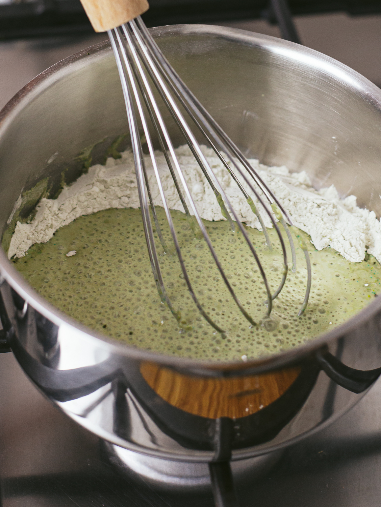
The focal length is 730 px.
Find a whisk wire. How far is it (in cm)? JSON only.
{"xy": [215, 138], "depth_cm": 29.3}
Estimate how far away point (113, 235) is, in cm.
36.4
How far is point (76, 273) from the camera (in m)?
0.344
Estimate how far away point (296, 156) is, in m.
0.388
